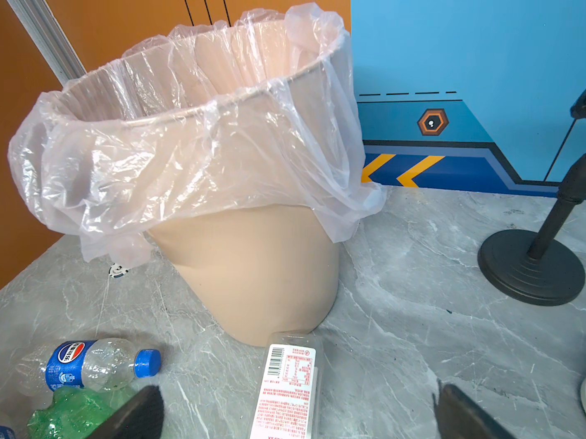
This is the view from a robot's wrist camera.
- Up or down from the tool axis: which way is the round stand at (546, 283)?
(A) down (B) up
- A
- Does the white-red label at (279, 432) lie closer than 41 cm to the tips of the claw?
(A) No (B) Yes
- B
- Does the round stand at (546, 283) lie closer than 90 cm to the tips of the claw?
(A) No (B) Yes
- B
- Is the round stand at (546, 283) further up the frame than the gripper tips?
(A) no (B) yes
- B
